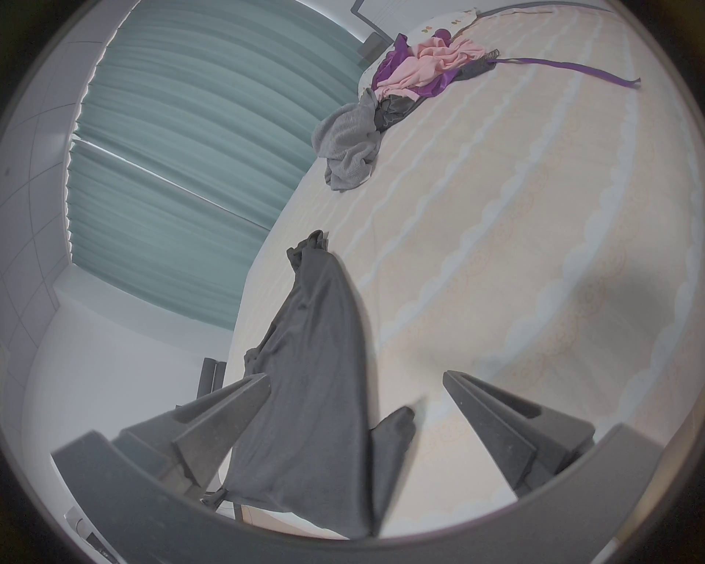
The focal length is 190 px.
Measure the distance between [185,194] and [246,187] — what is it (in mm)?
556

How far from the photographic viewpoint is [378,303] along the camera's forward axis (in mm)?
194

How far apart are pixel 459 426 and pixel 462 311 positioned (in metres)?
0.078

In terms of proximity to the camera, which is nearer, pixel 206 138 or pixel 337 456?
pixel 337 456

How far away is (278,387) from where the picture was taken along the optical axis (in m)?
0.287

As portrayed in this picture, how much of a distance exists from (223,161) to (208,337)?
6.756 ft

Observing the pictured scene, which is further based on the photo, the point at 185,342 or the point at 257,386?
the point at 185,342

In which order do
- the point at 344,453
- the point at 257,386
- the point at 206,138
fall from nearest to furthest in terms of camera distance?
the point at 257,386 → the point at 344,453 → the point at 206,138

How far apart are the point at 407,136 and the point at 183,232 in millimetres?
2006

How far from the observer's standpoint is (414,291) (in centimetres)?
16.4

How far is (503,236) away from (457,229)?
1.64 inches

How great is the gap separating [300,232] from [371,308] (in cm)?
42.3

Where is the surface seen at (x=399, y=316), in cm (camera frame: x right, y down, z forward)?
(4.3, 3.1, 16.8)

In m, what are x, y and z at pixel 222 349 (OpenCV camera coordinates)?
(-1.668, 0.867, 2.089)

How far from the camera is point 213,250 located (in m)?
1.593

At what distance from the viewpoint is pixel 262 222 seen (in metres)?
1.567

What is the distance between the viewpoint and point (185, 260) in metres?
1.552

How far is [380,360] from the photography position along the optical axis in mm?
164

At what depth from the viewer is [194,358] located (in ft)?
5.906

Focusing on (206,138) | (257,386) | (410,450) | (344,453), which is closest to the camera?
(257,386)

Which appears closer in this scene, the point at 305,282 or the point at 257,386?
the point at 257,386

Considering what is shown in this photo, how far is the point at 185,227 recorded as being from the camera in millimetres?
1359

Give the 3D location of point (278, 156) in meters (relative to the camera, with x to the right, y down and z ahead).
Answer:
(-0.568, -0.968, 1.252)
